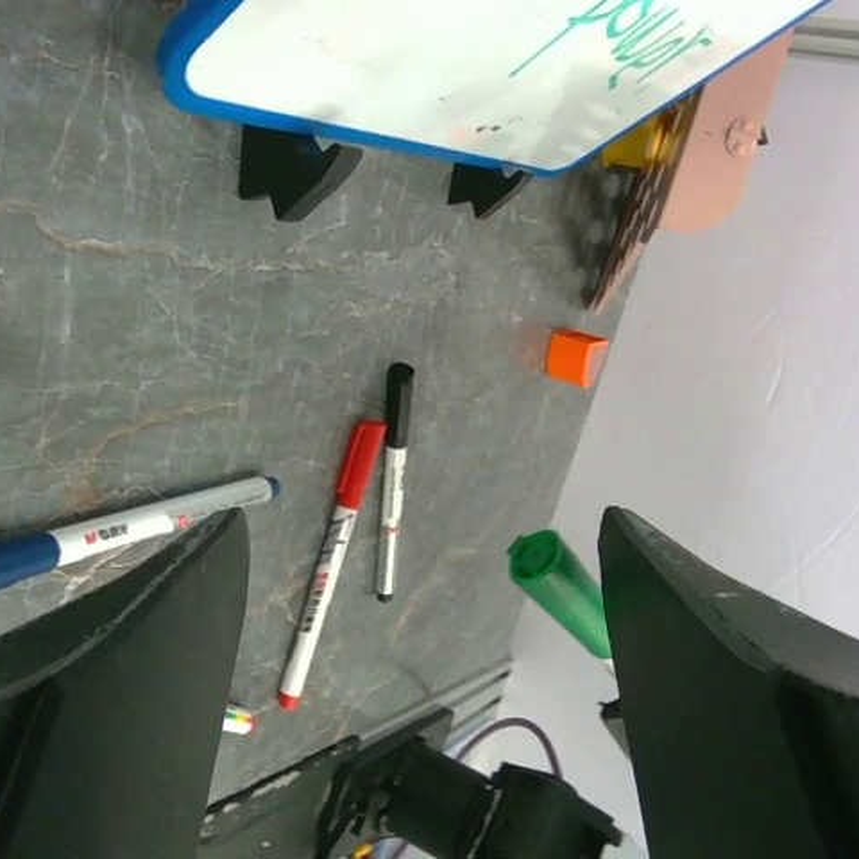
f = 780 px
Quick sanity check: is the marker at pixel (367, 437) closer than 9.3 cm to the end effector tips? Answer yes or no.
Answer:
No.
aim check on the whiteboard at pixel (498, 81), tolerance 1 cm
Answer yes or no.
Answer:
No.
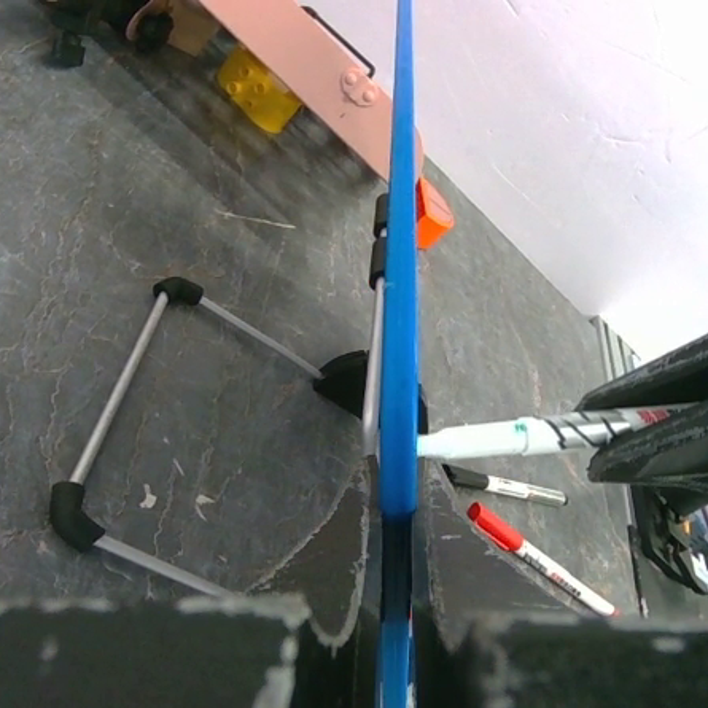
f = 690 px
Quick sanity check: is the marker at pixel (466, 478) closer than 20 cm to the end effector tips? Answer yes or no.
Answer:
No.
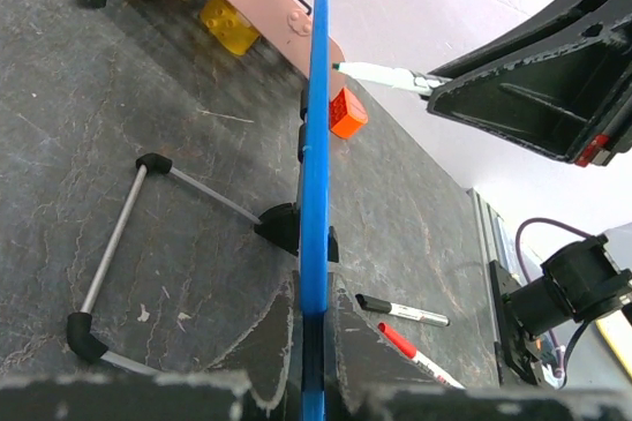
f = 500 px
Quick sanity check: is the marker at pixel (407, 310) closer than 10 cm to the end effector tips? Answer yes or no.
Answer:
No.
